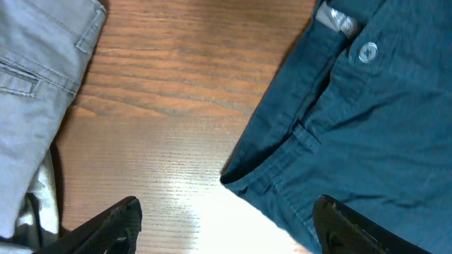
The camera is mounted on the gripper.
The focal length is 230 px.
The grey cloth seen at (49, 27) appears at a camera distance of 20.8 cm.
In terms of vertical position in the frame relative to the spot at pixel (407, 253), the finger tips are further up.
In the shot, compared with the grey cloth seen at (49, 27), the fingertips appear lower.
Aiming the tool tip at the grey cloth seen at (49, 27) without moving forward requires 16.2 cm left and 6.2 cm up.
